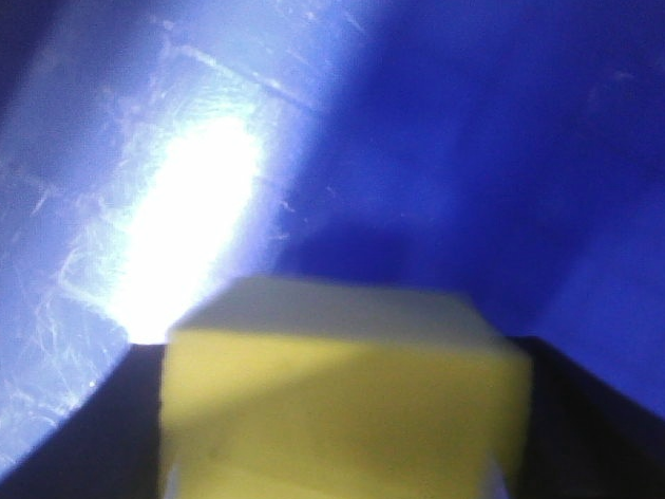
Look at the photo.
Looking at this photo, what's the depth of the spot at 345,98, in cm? 17.6
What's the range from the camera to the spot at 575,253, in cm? 18.3
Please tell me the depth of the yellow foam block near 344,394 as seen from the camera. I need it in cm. 8.1
